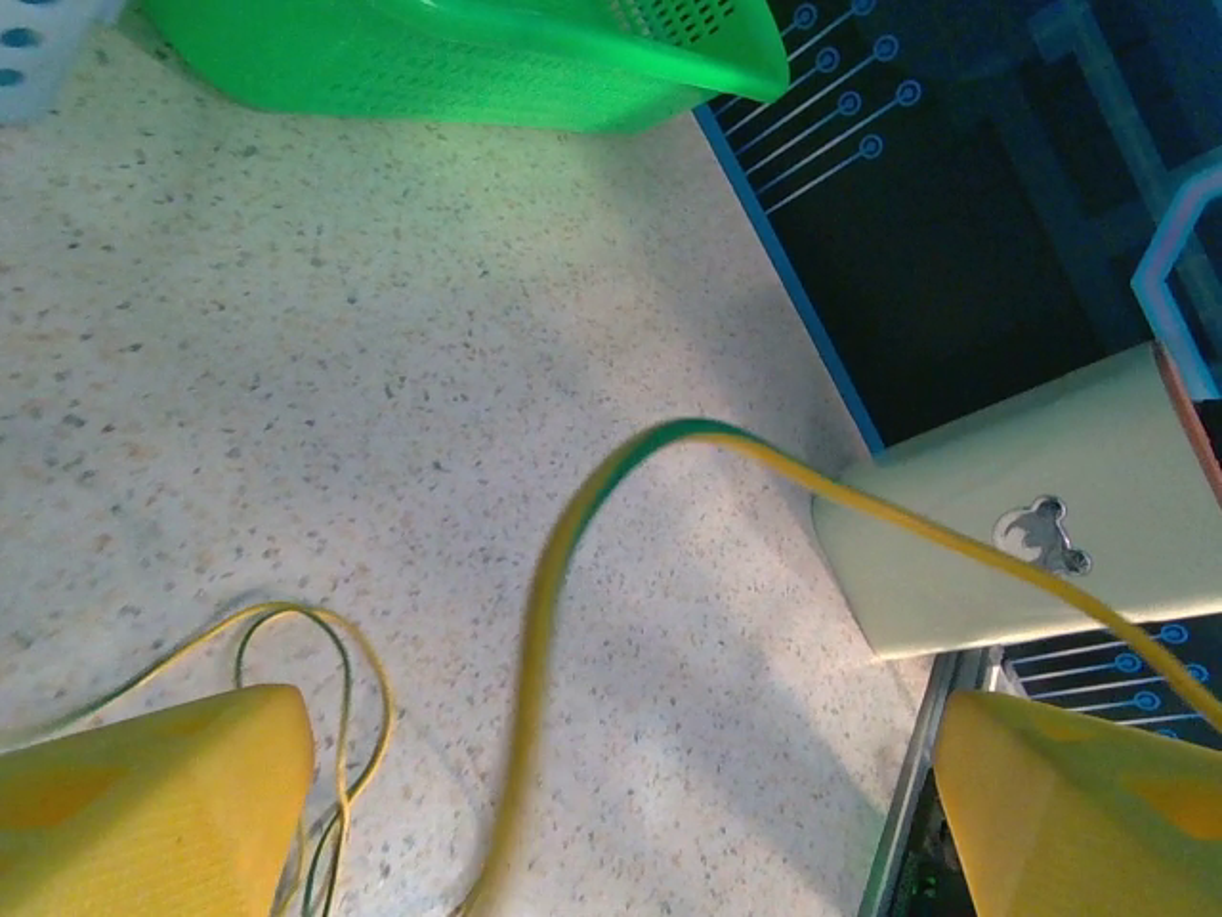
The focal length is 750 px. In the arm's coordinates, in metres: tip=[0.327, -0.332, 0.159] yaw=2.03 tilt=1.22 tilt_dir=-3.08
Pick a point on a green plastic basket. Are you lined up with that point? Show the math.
Green plastic basket: at (663, 52)
Where the gripper would land if lowered vertically: (189, 819)
Gap right in the image ≈ 0.059 m
Gap up in the image ≈ 0.281 m
Image right, in the arm's axes = (cos(yaw), sin(yaw)) = (cos(2.03), sin(2.03)) = (-0.443, 0.896)
Image up, in the arm's axes = (-sin(yaw), cos(yaw)) = (-0.896, -0.443)
Move = gap right × image right + gap up × image up = 0.059 × (-0.443, 0.896) + 0.281 × (-0.896, -0.443) = (-0.278, -0.072) m
Goal = tip + move = (0.327, -0.332) + (-0.278, -0.072) = (0.049, -0.404) m
Distance to move = √((-0.278)² + (-0.072)²) = 0.287 m
Lined up (within 0.02 m)? 0.287 ≥ 0.02, so no
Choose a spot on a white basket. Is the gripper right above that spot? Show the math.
White basket: at (35, 81)
Where the gripper would land if lowered vertically: (189, 819)
Gap right in the image ≈ -0.099 m
Gap up in the image ≈ 0.161 m
Image right, in the arm's axes = (cos(yaw), sin(yaw)) = (cos(2.03), sin(2.03)) = (-0.443, 0.896)
Image up, in the arm's axes = (-sin(yaw), cos(yaw)) = (-0.896, -0.443)
Move = gap right × image right + gap up × image up = -0.099 × (-0.443, 0.896) + 0.161 × (-0.896, -0.443) = (-0.100, -0.160) m
Goal = tip + move = (0.327, -0.332) + (-0.100, -0.160) = (0.227, -0.492) m
Distance to move = √((-0.100)² + (-0.160)²) = 0.189 m
Lined up (within 0.02 m)? 0.189 ≥ 0.02, so no
